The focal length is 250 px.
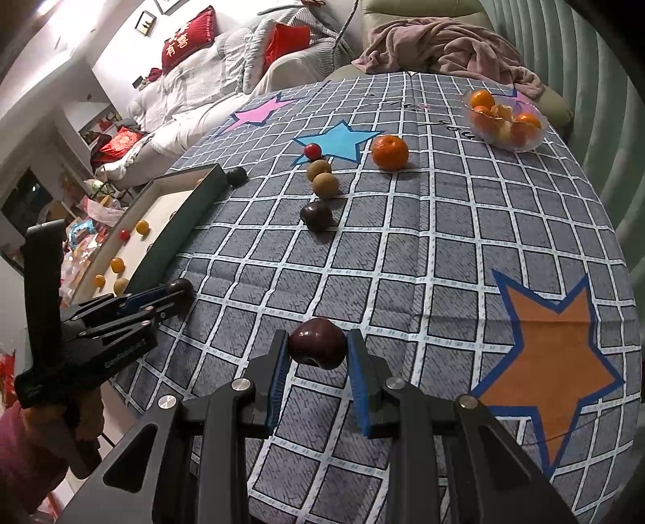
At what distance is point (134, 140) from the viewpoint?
1768 mm

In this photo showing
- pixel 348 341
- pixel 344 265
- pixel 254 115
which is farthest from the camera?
pixel 254 115

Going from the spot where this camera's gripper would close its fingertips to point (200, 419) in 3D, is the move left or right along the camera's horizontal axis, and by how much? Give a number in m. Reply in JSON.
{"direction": "left", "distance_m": 0.036}

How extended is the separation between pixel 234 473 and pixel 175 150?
1777 millimetres

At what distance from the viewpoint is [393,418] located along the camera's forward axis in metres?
0.062

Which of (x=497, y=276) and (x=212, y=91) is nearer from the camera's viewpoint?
(x=497, y=276)

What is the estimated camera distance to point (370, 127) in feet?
0.986

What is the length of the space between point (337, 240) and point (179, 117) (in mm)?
1994

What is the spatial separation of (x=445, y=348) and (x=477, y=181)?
0.169 metres

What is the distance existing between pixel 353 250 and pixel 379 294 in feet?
0.147

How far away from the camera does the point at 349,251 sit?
0.193m

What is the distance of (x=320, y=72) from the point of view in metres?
0.778

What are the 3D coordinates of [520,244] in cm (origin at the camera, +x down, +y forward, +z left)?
(-2.5, 14.9, -16.4)

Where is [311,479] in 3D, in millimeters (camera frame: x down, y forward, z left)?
(121, 110, 3)

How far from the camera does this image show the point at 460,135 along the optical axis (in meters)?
0.242

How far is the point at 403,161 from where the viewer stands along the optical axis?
216 mm

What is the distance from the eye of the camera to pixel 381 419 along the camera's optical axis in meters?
0.062

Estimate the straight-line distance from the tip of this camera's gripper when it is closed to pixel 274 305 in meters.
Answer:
0.066

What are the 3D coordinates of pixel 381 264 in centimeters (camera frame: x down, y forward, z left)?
(-0.8, 17.8, -4.8)

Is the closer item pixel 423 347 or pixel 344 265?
pixel 423 347

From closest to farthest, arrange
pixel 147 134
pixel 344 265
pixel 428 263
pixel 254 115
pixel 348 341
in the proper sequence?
pixel 348 341 → pixel 428 263 → pixel 344 265 → pixel 254 115 → pixel 147 134

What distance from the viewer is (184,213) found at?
26.2 cm

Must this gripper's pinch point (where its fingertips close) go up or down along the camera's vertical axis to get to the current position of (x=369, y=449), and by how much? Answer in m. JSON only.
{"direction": "down", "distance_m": 0.062}

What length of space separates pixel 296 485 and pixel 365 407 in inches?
3.95

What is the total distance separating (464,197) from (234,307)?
0.224m

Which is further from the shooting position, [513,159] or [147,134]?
[147,134]

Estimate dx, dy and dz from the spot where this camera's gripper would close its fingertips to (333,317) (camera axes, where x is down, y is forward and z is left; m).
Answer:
(-0.008, 0.037, -0.011)
